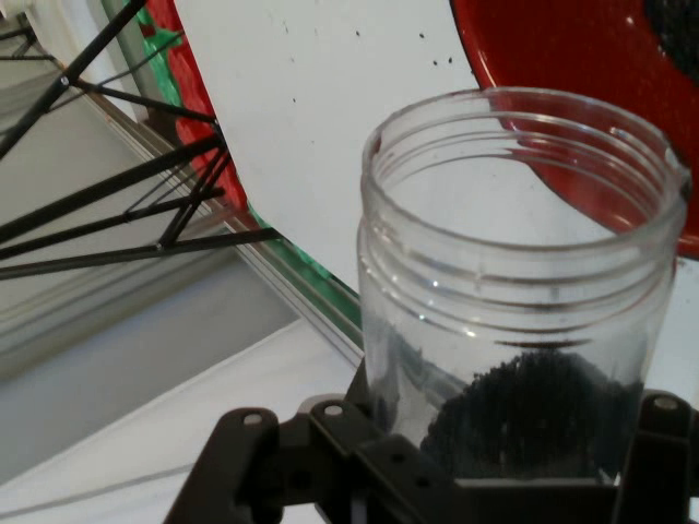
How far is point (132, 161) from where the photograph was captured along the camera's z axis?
1682 millimetres

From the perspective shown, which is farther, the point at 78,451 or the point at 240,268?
the point at 240,268

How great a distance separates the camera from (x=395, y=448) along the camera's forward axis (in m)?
0.116

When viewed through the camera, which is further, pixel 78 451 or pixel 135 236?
pixel 135 236

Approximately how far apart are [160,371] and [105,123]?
121.6 centimetres

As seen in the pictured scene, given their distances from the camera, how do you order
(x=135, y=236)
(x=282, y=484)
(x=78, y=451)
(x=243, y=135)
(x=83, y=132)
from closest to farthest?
(x=282, y=484), (x=243, y=135), (x=78, y=451), (x=135, y=236), (x=83, y=132)

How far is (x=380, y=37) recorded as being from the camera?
37.8 centimetres

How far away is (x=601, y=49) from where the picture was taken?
0.701 ft

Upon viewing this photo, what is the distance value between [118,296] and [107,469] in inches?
13.22

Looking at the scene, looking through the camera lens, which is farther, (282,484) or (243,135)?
(243,135)

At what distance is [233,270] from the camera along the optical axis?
1.109 meters

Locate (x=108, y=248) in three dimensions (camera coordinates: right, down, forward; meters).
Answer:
(-0.448, -0.026, 1.238)

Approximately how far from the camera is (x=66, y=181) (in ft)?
5.478

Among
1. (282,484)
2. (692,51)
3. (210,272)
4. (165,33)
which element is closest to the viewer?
(282,484)

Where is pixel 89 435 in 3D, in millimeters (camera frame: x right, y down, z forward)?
(-332, 221, 850)

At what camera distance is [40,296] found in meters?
1.030

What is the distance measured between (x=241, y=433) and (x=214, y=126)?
83.5 cm

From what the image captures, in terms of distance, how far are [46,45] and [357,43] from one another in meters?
1.878

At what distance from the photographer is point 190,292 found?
1.081m

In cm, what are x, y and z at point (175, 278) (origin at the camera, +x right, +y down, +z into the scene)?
(-28.9, 2.7, 109.7)

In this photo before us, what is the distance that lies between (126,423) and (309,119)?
52.2cm

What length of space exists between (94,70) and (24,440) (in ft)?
2.488

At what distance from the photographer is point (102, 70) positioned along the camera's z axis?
1.252m
